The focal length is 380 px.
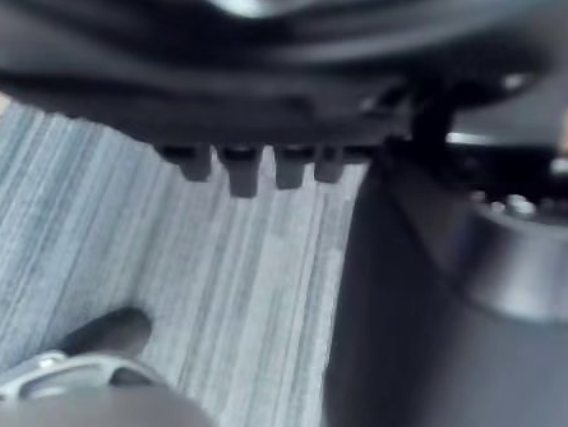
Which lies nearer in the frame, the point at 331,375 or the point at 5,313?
the point at 331,375

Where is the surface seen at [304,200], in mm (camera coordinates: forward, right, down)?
(621, 34, -20)

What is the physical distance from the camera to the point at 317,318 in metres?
0.585

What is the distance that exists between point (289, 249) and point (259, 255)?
1.88 inches

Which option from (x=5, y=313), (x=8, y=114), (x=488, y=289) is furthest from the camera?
(x=8, y=114)

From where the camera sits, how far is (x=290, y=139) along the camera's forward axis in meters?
0.062

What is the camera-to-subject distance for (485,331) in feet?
0.139

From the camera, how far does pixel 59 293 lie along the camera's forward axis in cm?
50.0

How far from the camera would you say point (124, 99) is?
0.175 feet

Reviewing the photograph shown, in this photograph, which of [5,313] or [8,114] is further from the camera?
[8,114]

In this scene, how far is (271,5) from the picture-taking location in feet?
0.148

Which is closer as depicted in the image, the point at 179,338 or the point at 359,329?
the point at 359,329

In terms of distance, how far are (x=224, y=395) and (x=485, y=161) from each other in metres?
0.553

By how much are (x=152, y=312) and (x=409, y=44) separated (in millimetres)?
541

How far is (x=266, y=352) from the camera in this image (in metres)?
0.555

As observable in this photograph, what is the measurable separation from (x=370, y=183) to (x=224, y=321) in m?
0.528

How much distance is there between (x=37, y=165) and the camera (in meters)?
0.526

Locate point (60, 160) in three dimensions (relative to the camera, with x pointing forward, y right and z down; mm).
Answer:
(535, -318, -74)

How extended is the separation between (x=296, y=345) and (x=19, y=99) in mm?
557

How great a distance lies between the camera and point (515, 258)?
42mm

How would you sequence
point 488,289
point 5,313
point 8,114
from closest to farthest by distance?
point 488,289
point 5,313
point 8,114

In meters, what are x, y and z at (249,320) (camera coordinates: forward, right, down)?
(0.557, -0.050, 0.157)

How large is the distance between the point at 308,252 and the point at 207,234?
16.0 centimetres
